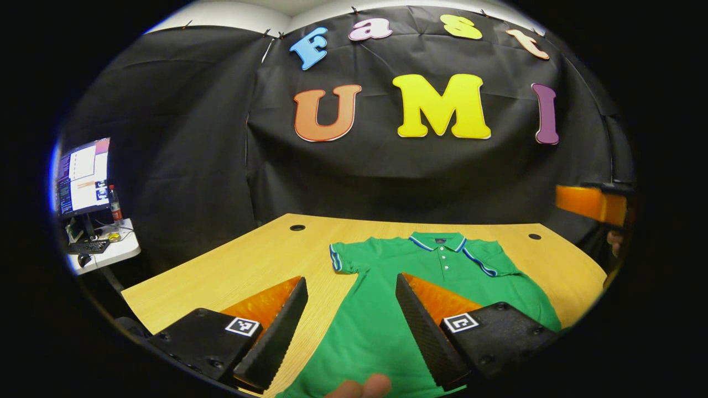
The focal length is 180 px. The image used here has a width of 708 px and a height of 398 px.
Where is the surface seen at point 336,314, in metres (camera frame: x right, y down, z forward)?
(-0.028, 0.205, 0.230)

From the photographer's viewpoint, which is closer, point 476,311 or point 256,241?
point 476,311

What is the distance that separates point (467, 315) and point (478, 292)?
0.880ft

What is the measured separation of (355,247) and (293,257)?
16.2 cm

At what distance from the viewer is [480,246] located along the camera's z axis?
374mm

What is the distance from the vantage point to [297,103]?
0.675 metres

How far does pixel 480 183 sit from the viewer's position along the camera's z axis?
54.5 cm

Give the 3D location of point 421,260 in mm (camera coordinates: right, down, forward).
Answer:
(158, 153, 369)

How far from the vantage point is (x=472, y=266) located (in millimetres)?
309

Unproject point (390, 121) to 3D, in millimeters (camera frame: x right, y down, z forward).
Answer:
(143, -355, 611)

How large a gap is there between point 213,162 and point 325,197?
1.938 ft

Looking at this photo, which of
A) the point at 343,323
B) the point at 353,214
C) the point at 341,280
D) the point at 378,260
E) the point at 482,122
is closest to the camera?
the point at 343,323

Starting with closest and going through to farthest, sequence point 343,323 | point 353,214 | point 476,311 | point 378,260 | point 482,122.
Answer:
point 476,311 → point 343,323 → point 378,260 → point 482,122 → point 353,214

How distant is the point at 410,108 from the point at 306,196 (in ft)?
2.009

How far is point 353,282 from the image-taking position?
319 millimetres

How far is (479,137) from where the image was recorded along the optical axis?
48.3cm

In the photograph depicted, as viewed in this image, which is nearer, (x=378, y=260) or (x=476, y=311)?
(x=476, y=311)

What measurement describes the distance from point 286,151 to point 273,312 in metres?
0.780

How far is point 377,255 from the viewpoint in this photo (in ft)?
1.337

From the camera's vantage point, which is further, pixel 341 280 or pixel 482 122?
pixel 482 122

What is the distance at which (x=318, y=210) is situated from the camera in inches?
31.22

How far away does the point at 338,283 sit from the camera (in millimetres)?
316

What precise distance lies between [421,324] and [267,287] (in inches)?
12.51
